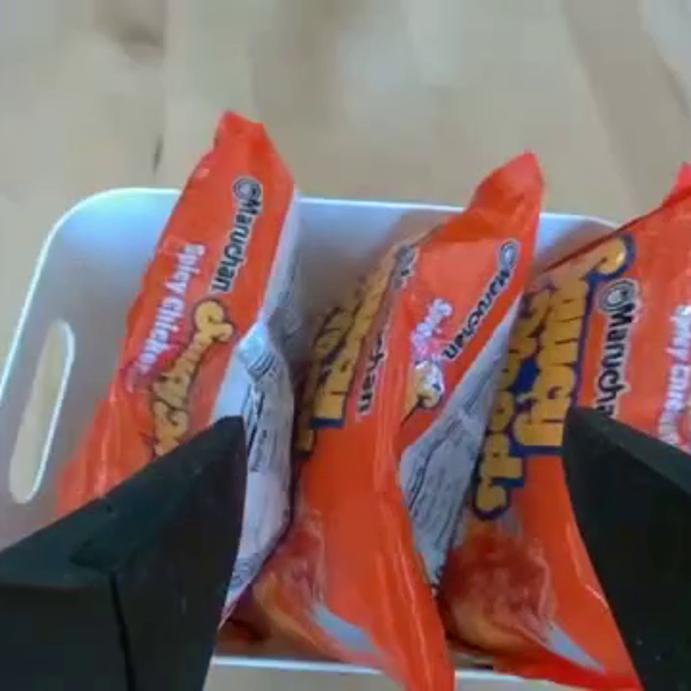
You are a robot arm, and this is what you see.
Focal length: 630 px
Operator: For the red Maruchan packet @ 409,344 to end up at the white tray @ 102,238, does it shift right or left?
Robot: left
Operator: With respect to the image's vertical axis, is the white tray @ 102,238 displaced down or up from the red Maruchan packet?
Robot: up
